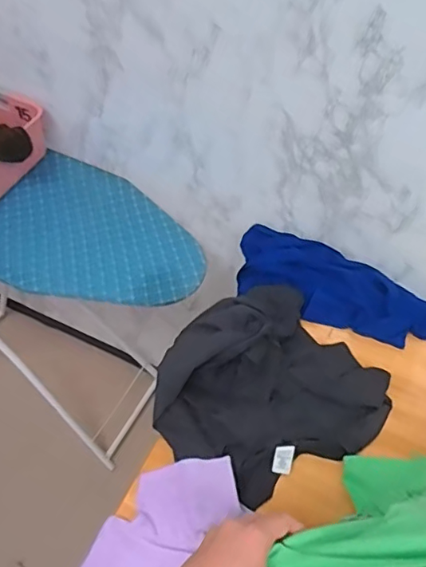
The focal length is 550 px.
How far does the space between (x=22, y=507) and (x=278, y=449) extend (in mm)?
1262

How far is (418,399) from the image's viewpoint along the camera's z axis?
2.778 ft

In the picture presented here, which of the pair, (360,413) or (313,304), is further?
(313,304)

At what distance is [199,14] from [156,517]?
0.674 metres

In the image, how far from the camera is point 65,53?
0.919 metres

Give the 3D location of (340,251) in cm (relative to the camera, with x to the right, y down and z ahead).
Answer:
(21.9, -5.4, 93.9)

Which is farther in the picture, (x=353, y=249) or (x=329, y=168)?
(x=353, y=249)

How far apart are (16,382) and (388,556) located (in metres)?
1.444

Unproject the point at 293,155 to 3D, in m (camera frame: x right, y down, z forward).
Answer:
(0.124, -0.196, 0.846)

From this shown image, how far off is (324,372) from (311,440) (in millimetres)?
108

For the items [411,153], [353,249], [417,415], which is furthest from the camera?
[353,249]

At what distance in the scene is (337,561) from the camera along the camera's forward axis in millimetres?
448

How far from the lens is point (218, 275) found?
1.298 meters

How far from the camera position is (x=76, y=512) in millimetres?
1688

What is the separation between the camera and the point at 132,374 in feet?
5.036

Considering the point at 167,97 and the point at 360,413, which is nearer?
the point at 360,413

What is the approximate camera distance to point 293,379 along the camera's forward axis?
820 millimetres

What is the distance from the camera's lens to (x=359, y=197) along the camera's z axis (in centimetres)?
83.9

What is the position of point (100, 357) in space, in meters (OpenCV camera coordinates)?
(-0.324, 0.216, 1.606)

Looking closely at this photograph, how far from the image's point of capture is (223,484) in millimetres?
710

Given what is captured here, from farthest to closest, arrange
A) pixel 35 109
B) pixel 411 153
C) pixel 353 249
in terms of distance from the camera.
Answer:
1. pixel 35 109
2. pixel 353 249
3. pixel 411 153

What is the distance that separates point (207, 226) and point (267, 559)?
692 mm

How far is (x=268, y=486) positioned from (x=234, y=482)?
0.214 ft
